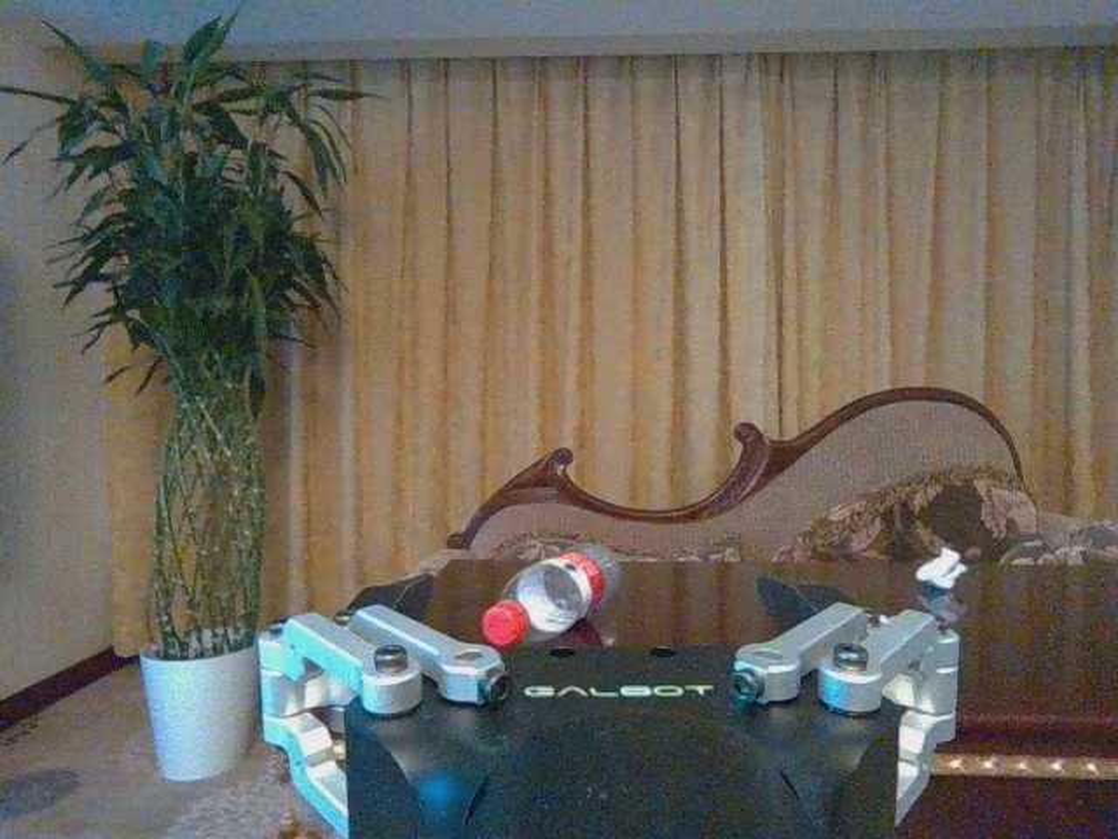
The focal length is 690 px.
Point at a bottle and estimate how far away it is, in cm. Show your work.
Position in the image: (565, 586)
Endpoints: (529, 567), (569, 626)
Size in pixels = sqrt((569 - 529)^2 + (626 - 567)^2) = 71 px
Physical size: about 6.4 cm
Distance from the camera = focal length * physical size / size in pixels = 690 * 6.4 / 71 = 62.2 cm
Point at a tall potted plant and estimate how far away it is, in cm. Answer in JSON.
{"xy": [203, 257], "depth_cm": 186.7}
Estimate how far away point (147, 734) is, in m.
2.137
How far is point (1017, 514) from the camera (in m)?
1.730
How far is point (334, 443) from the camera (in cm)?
262.5
